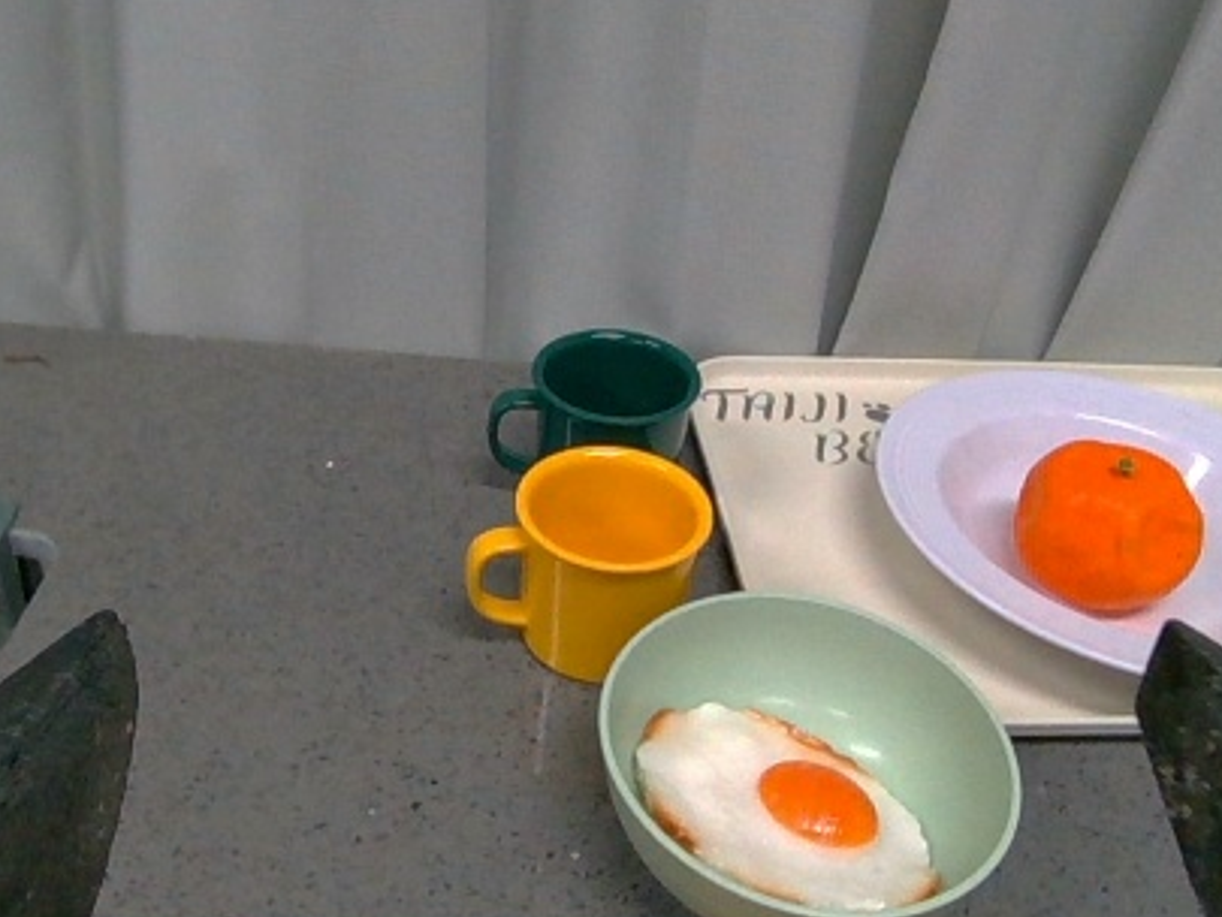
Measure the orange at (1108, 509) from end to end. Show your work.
Physical size ≈ 7.3 cm
Opposite edges: (1108, 441), (1108, 610)
Apparent size = 610 - 441 = 169 px
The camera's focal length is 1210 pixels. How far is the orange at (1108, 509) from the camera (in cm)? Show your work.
Distance from the camera = focal length × physical size / apparent size = 1210 × 7.3 / 169 = 52.3 cm
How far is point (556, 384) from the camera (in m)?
0.560
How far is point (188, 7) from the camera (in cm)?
58.9
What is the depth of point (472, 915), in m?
0.390
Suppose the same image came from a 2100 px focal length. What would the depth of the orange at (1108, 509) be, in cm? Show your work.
Distance from the camera = focal length × physical size / apparent size = 2100 × 7.3 / 169 = 90.7 cm
